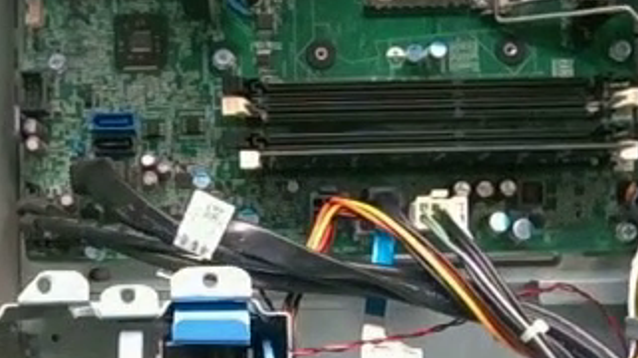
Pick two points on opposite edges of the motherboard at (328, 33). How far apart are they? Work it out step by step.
Actual size ≈ 24.2 cm
Edges: (22, 33), (635, 33)
Size in pixels = 635 - 22 = 613 px
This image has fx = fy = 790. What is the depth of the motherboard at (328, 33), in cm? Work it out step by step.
Depth = focal length × actual size / size in pixels = 790 × 24.2 / 613 = 31.2 cm
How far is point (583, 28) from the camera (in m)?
0.306
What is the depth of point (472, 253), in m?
0.262
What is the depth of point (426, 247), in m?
0.260
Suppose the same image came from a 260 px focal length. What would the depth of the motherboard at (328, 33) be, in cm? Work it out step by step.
Depth = focal length × actual size / size in pixels = 260 × 24.2 / 613 = 10.3 cm
